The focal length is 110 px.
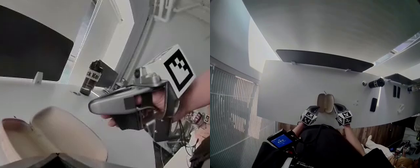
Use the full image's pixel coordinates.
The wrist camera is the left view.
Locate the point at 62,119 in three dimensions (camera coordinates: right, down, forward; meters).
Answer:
(-0.084, 0.074, 0.205)

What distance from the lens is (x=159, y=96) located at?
0.184 m

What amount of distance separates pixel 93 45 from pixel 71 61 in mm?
364

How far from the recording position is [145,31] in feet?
9.332

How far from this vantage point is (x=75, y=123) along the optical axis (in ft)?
0.675

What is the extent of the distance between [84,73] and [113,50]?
659 mm

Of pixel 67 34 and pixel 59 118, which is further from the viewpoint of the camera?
pixel 67 34

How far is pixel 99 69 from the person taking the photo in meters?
0.671

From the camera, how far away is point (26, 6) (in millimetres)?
415

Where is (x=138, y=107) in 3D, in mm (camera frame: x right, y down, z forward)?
(53, 36, 181)

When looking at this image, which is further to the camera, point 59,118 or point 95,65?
point 95,65

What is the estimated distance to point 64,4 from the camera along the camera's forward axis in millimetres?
641

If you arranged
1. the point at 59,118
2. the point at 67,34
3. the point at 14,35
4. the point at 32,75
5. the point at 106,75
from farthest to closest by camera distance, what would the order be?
1. the point at 106,75
2. the point at 67,34
3. the point at 32,75
4. the point at 14,35
5. the point at 59,118

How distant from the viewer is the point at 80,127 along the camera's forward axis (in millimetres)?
202

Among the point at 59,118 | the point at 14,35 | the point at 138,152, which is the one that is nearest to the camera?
the point at 59,118

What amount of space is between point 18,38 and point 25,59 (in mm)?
92

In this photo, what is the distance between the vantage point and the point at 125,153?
31.0 cm

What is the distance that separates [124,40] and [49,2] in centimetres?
132.6

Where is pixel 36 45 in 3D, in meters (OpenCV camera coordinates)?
(-0.255, -0.166, 0.369)

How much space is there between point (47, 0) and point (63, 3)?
0.136m

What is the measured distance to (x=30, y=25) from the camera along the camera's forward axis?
31.2 centimetres

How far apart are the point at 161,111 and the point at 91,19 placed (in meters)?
1.108

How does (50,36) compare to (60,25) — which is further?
(60,25)
